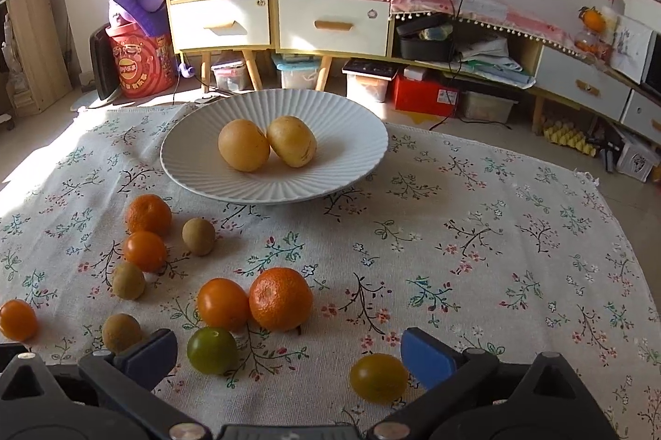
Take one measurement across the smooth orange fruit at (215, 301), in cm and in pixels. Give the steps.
Real size ≈ 3.4 cm
Opposite edges: (196, 298), (250, 309)
Apparent size = sqrt((250 - 196)^2 + (309 - 298)^2) = 55 px
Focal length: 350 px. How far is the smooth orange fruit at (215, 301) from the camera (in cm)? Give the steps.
Distance = focal length * real size / apparent size = 350 * 3.4 / 55 = 21.6 cm
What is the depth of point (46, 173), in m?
0.346
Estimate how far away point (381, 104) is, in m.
1.120
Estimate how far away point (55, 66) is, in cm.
134.0
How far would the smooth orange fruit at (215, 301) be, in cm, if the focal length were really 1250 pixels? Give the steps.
Distance = focal length * real size / apparent size = 1250 * 3.4 / 55 = 77.3 cm
